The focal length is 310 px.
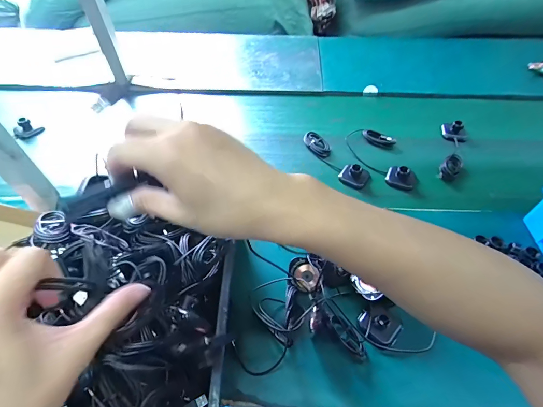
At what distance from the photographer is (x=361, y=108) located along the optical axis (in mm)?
810

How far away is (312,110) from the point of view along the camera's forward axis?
0.796m

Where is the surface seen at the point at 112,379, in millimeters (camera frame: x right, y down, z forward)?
(-171, 189, 331)

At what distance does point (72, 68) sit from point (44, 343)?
1062 millimetres

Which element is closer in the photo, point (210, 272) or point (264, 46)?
point (210, 272)

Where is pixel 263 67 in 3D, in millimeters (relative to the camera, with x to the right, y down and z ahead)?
(-23, -418, 945)

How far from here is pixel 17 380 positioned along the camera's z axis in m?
0.165

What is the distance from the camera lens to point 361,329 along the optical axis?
0.476 meters

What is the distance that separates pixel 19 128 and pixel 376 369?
3.048 ft

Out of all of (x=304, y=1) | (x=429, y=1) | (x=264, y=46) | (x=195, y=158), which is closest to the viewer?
(x=195, y=158)

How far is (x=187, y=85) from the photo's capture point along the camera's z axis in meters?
0.880

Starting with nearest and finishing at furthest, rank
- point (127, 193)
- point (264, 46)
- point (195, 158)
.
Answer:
point (195, 158) < point (127, 193) < point (264, 46)

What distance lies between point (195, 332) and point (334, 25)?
178.2cm

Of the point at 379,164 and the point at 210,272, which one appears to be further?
the point at 379,164

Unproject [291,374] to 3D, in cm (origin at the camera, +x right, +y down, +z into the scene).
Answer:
(2.9, 24.6, 44.3)

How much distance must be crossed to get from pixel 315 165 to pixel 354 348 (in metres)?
0.388

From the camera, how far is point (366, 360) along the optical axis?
45.3 cm

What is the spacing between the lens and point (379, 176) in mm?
684

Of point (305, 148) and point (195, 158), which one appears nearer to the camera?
point (195, 158)

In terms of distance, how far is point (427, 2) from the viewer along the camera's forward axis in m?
1.773

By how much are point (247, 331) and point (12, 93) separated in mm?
810

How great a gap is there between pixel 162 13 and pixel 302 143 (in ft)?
4.429

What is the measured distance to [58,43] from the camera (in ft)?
3.256
